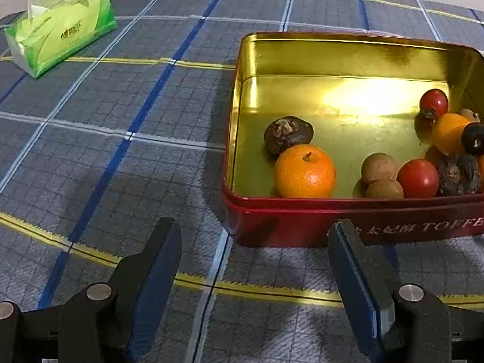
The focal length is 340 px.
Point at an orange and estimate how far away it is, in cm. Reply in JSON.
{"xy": [305, 170], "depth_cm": 20.8}
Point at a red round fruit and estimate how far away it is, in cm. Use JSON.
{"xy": [419, 180], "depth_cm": 20.6}
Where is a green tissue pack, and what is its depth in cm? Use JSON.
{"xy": [61, 19], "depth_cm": 34.8}
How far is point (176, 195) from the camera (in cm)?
23.6
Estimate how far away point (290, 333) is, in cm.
16.6
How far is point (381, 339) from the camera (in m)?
0.066
